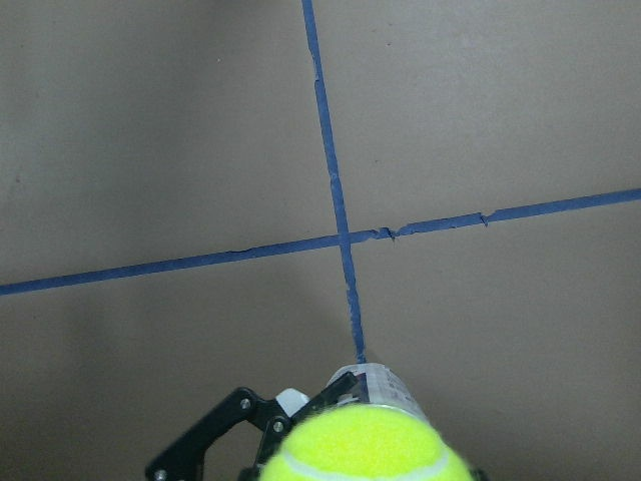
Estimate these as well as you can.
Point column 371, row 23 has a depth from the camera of 0.46 m.
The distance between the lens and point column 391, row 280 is 0.42 m.
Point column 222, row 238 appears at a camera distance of 0.44 m.
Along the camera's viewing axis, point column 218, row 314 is 0.43 m out.
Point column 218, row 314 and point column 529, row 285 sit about 0.28 m from each other.
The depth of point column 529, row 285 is 0.40 m.
